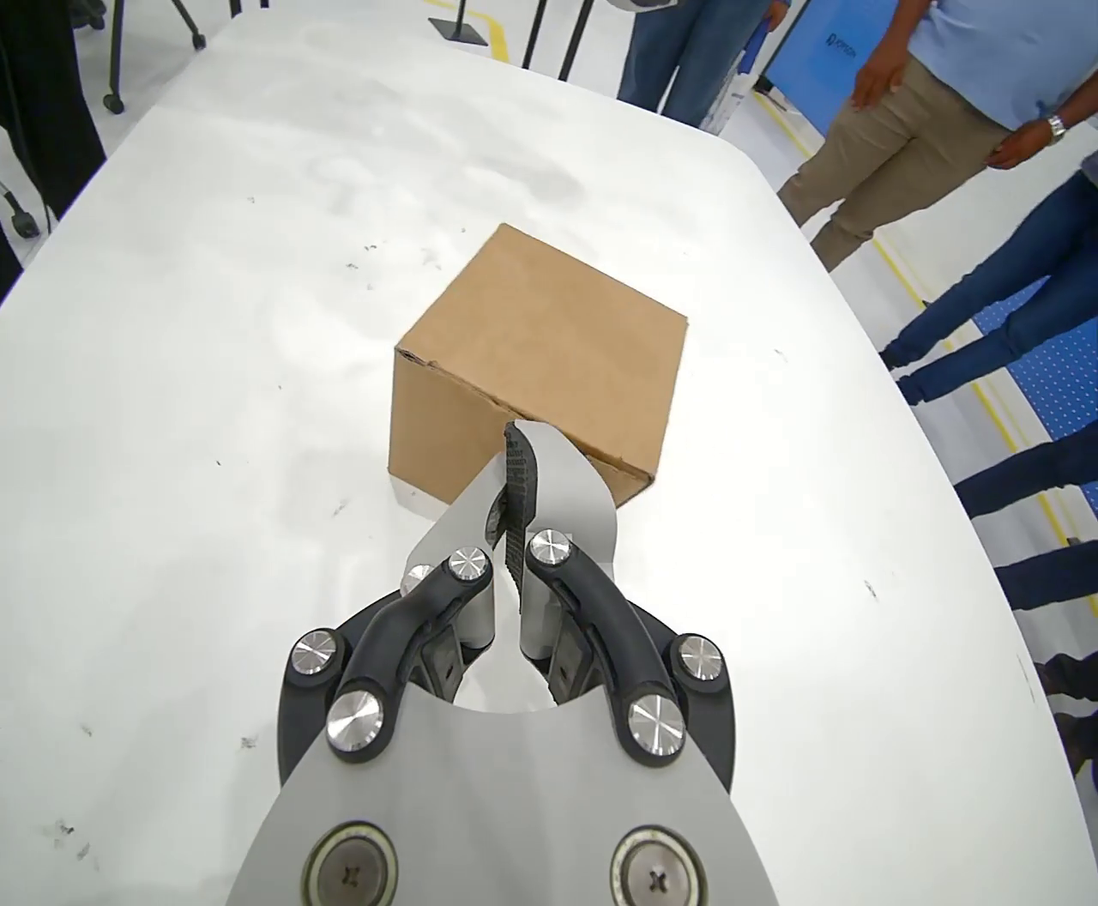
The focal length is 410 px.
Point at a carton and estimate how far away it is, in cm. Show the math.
Pixel: (550, 342)
Endpoints: (395, 346), (670, 404)
Size in pixels = sqrt((670 - 395)^2 + (404 - 346)^2) = 281 px
Physical size: about 9.4 cm
Depth = focal length * physical size / size in pixels = 410 * 9.4 / 281 = 13.7 cm
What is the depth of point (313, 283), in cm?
22.1
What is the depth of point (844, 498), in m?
0.26
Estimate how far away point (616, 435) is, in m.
0.13
